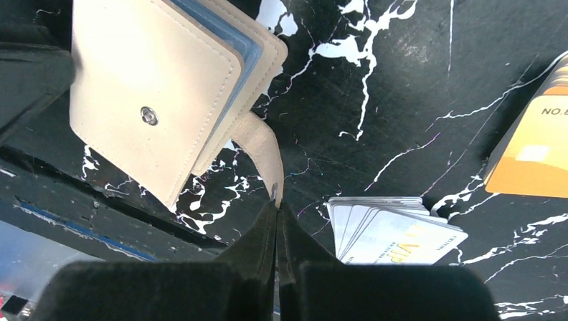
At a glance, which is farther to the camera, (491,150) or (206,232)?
(206,232)

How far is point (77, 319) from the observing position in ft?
0.095

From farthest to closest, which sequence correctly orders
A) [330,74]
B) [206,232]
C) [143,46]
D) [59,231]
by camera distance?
[59,231], [206,232], [330,74], [143,46]

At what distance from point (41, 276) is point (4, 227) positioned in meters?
0.151

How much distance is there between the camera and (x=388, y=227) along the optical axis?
0.186m

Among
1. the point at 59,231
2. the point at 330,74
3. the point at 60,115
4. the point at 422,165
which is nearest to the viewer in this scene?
the point at 330,74

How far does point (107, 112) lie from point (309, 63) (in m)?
0.093

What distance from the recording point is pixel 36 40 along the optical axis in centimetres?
13.7

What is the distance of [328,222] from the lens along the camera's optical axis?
0.212 metres

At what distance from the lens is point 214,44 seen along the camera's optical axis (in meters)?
0.100

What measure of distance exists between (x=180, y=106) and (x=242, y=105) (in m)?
0.027

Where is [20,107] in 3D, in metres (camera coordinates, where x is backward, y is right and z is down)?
(-0.121, -0.104, -0.021)

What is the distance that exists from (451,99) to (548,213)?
3.82 inches

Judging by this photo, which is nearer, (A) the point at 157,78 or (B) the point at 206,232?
(A) the point at 157,78

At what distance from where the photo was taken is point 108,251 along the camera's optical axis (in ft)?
1.032

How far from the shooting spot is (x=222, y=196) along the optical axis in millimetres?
214

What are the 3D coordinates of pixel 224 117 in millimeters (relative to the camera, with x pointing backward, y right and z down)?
(-137, -26, -19)

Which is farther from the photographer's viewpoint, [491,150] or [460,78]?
[491,150]

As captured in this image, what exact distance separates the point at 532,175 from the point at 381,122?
0.230 feet

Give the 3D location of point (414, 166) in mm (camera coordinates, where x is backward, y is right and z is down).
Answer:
(-162, 68, 3)

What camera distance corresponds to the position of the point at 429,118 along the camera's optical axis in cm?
14.1

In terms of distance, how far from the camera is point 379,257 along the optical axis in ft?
0.694

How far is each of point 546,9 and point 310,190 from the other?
0.430ft
